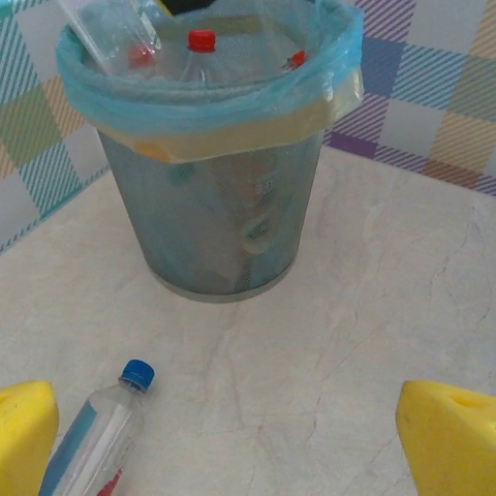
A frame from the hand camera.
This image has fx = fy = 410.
Question: After turning the picture upside down, would the blue cap at (138, 372) end up nearer the top edge than the blue-capped bottle at (86, 467)?
1. no
2. yes
Answer: 1

Question: If the gripper must move toward the blue cap at (138, 372), should it shift left or right in this view?
1. left
2. right
Answer: 1

